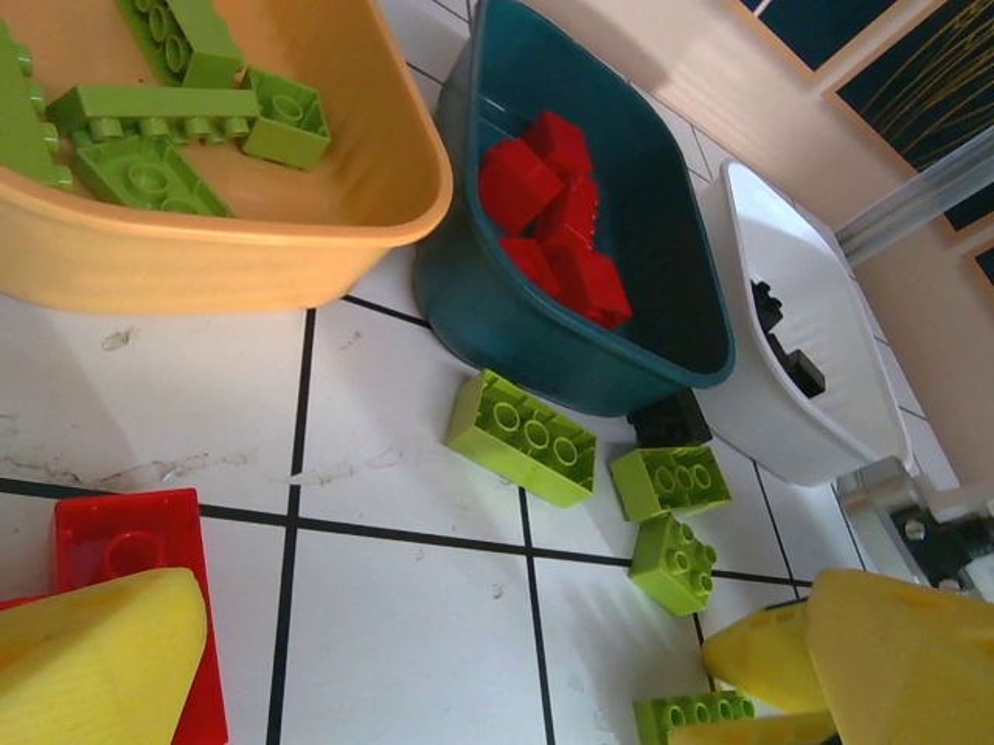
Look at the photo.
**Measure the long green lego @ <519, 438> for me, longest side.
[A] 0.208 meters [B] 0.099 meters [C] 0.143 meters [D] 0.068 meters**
D

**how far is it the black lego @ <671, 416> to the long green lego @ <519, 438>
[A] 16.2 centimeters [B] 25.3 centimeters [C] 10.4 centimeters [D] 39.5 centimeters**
C

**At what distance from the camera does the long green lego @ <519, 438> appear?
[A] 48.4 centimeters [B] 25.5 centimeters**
B

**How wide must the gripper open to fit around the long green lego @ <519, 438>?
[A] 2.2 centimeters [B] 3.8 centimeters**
B

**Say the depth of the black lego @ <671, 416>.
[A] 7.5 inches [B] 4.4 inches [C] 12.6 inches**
C

